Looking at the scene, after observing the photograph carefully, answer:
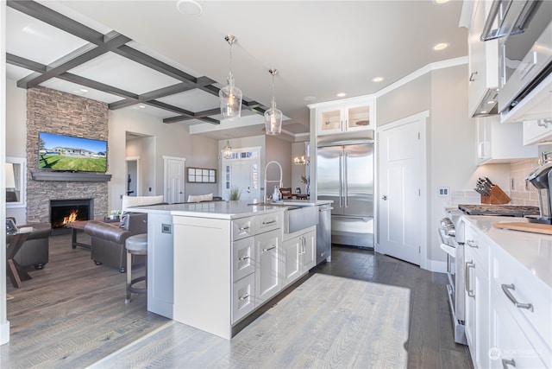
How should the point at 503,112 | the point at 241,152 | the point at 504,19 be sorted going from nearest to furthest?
1. the point at 504,19
2. the point at 503,112
3. the point at 241,152

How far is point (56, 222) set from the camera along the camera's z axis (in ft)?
19.5

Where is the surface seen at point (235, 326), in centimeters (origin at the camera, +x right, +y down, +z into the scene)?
(-32, 110, 207)

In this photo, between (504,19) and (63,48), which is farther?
(63,48)

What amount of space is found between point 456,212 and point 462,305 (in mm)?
813

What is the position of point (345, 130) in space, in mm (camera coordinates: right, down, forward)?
(1286, -991, 4938)

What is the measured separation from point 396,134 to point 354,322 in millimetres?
3068

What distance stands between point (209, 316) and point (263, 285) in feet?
1.70

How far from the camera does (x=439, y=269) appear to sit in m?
3.48

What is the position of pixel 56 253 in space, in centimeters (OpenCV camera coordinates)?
(-358, 112, 434)

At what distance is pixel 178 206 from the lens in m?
2.59

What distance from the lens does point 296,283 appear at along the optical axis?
3047mm

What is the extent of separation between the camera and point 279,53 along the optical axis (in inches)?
130

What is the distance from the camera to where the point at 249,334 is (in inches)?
78.5

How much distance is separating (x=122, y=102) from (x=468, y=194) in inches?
280

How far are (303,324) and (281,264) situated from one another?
0.61 m

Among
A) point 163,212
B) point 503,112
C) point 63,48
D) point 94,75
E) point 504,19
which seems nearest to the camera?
point 504,19

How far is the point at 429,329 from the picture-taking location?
2.06m

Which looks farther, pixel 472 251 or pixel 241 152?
pixel 241 152

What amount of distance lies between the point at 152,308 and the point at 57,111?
566 centimetres

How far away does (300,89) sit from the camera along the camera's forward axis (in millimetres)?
4504

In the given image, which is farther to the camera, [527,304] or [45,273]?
[45,273]

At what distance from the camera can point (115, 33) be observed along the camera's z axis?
11.3 feet
